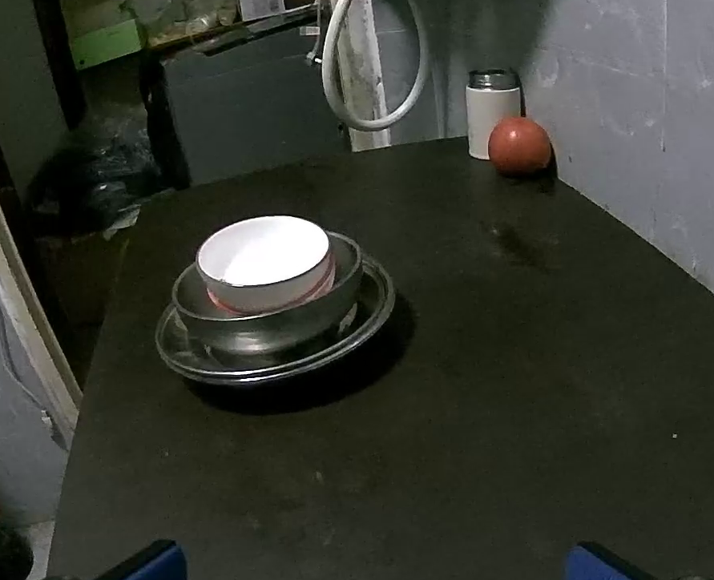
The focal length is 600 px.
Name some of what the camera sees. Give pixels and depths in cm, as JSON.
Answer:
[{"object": "steel bowl", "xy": [289, 320], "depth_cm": 35.3}, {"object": "round steel plate", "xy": [369, 320], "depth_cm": 37.5}, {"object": "glossy white bowl", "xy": [263, 264], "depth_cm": 37.7}, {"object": "matte black bench", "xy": [449, 457], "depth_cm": 30.6}]

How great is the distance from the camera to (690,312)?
1.285ft

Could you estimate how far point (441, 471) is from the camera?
0.299m

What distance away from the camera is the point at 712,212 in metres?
0.405

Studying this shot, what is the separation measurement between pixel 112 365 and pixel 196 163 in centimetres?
101.3

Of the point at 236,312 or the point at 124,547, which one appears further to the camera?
the point at 236,312

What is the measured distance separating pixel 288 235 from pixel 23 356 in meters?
0.939

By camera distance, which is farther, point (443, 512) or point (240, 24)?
point (240, 24)

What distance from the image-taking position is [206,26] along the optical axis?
1986mm

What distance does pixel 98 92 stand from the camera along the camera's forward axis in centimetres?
196.0

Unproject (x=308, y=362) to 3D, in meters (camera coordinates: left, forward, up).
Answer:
(0.028, 0.350, -0.043)

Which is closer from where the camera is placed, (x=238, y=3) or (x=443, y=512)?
(x=443, y=512)

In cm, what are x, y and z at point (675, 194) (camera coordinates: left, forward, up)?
(-26.6, 44.9, 9.1)

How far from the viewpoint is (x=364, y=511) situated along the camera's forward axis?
282 millimetres

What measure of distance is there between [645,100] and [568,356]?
0.258m

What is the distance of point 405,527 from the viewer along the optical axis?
0.884 feet

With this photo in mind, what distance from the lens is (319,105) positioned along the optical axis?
1.361 meters

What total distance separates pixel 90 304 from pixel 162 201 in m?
1.373
